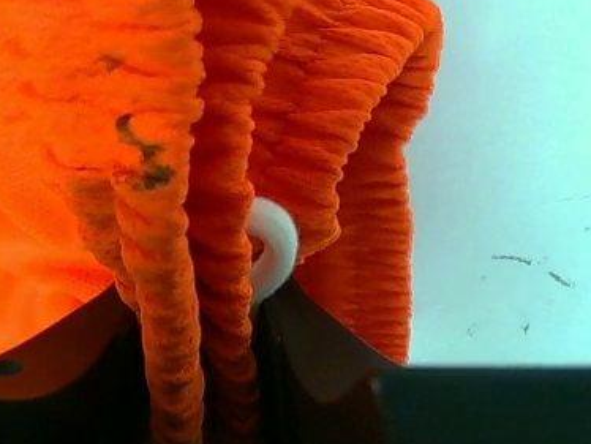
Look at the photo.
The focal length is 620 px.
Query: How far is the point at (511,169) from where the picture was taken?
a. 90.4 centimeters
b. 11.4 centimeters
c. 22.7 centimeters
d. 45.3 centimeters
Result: c.
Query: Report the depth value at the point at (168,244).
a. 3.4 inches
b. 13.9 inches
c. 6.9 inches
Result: a.
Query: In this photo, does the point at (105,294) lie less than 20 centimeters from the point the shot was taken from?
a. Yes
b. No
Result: a.
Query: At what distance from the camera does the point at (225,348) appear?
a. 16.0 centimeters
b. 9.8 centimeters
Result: b.
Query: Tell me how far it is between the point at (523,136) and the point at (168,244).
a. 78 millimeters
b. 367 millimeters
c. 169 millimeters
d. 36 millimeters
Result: c.
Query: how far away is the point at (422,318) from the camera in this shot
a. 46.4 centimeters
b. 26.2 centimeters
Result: b.
